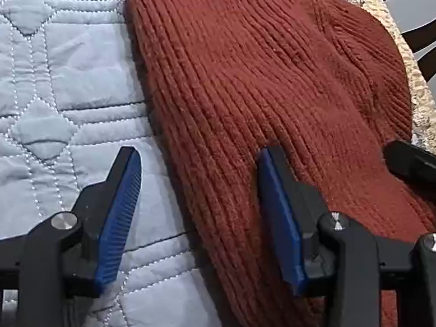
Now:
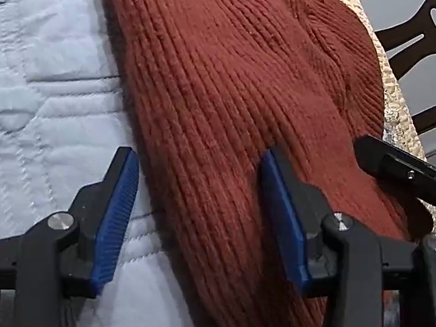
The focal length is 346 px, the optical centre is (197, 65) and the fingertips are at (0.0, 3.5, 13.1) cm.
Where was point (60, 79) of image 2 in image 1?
[91, 106]
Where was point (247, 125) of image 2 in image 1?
[271, 143]
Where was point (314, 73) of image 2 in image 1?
[340, 86]
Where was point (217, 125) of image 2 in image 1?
[242, 146]
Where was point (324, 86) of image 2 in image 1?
[351, 97]
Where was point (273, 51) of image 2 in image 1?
[297, 67]
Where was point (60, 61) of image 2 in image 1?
[90, 89]
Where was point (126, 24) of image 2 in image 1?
[147, 52]
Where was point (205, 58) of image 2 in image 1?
[227, 81]
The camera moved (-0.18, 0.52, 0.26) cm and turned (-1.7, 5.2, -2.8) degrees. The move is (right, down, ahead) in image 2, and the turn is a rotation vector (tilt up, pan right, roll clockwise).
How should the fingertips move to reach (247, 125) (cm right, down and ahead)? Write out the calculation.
In image 1: (271, 143)
Lens distortion: too large to triangulate
Depth ≈ 12.5 cm
Right of the camera = (x - centre x) · depth / focal length = (247 - 197) · 12.5 / 346 = 1.8 cm
Down from the camera = (y - centre y) · depth / focal length = (125 - 65) · 12.5 / 346 = 2.2 cm
From the fingertips = (right, down, depth) - fingertips = (1.8, 2.2, 12.5) - (0.0, 3.5, 13.1) = (1.8, -1.3, -0.6) cm
Between the fingers? maybe
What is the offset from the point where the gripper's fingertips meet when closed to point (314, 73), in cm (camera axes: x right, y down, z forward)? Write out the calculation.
In image 1: (340, 86)
Lens distortion: too large to triangulate
Depth ≈ 16.7 cm
Right of the camera ≈ 5.9 cm
Down from the camera ≈ 0.4 cm
From the fingertips = (right, down, depth) - fingertips = (5.9, 0.4, 16.7) - (0.0, 3.5, 13.1) = (5.9, -3.1, 3.6) cm
Between the fingers? no
